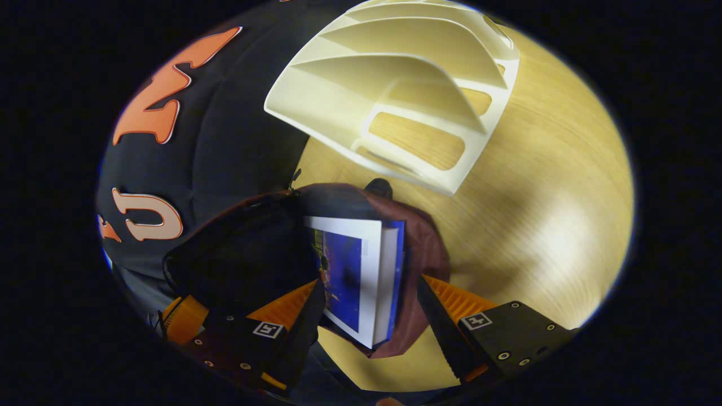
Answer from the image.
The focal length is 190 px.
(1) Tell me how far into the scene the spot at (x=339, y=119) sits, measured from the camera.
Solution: Approximately 26.0cm.
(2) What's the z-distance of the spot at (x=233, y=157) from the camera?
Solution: Roughly 34.8cm.
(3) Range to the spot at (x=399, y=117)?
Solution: 24.2cm.
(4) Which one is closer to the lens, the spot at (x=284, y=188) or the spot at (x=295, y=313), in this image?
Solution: It's the spot at (x=295, y=313).
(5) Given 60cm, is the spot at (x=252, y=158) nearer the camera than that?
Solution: Yes
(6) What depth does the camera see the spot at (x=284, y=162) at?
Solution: The spot at (x=284, y=162) sits about 46.7cm away.
